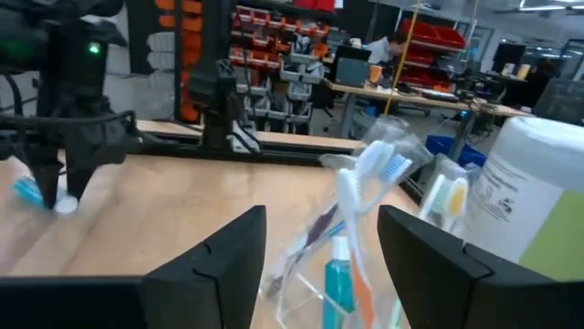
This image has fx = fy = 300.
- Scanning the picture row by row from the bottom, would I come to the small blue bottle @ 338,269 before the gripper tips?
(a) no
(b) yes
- b
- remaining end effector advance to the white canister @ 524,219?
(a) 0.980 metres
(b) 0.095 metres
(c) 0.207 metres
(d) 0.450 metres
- b
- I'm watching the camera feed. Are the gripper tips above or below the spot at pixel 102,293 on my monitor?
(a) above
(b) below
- a
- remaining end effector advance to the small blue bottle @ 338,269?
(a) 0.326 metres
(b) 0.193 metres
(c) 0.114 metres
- c
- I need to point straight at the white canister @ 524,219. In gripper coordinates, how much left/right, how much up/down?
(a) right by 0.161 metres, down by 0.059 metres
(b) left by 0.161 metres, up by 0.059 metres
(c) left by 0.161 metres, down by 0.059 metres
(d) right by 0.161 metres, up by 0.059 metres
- a
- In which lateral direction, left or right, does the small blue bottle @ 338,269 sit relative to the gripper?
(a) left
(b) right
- b
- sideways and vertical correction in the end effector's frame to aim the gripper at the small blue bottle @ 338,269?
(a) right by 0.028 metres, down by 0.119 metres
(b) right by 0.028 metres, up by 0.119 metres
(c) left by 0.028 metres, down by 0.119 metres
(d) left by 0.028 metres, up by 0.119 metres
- a
